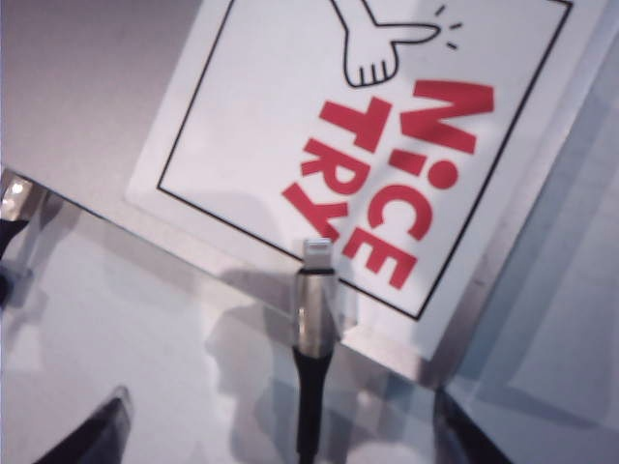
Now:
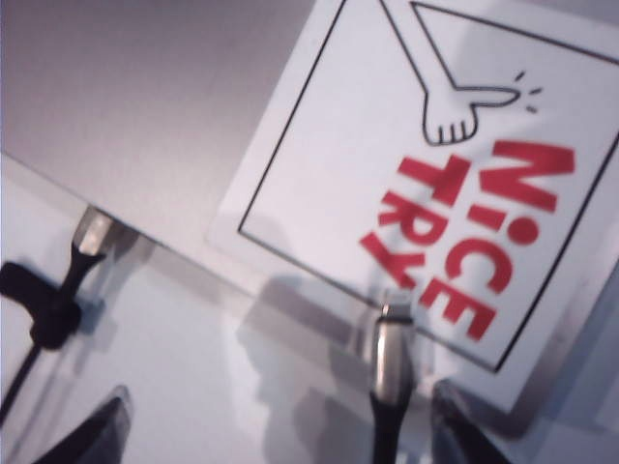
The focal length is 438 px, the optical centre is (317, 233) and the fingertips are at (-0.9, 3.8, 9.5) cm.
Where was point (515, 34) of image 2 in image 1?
out of view
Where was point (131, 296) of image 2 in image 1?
[59, 264]
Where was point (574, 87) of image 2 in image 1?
[494, 21]
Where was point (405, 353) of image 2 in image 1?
[325, 303]
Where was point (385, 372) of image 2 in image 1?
[306, 324]
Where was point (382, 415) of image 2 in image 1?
[305, 370]
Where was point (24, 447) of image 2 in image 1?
out of view
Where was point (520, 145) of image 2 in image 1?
[441, 84]
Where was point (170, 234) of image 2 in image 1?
[88, 196]
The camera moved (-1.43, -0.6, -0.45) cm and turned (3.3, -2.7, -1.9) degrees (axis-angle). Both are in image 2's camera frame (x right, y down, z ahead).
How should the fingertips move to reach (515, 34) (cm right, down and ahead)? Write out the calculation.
Same point in image 1: out of view, so can't triangulate
Depth by eye ≈ 10.6 cm
Right of the camera = (x − centre x) × depth / focal length = (515 − 317) × 10.6 / 438 = 4.8 cm
Down from the camera = (y − centre y) × depth / focal length = (34 − 233) × 10.6 / 438 = -4.8 cm
From the fingertips = (right, down, depth) − fingertips = (4.8, -4.8, 10.6) − (-0.9, 3.8, 9.5) = (5.7, -8.6, 1.1) cm
Between the fingers? no
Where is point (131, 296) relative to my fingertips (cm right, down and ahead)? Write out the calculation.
Same point in image 1: (59, 264)
Lens distortion: small
Without the rotation = (59, 264) rotated by (-3.3, 2.7, 1.9) degrees = (84, 280)
Parallax in x = 84 − 131 = -47 px
Pixels from centre = 84 − 317 = -233 px
Depth = (focal length × move right − pixels from centre × move ahead) / parallax = (438 × (-1.43) − (-233) × (-0.45)) / (-47) = (-626.34 − 104.85) / (-47) = -731.19 / (-47) = 15.6 cm
Right of the camera = (x − centre x) × depth / focal length = (131 − 317) × 15.6 / 438 = -6.6 cm
Down from the camera = (y − centre y) × depth / focal length = (296 − 233) × 15.6 / 438 = 2.2 cm
From the fingertips = (right, down, depth) − fingertips = (-6.6, 2.2, 15.6) − (-0.9, 3.8, 9.5) = (-5.7, -1.6, 6.1) cm
Between the fingers? no
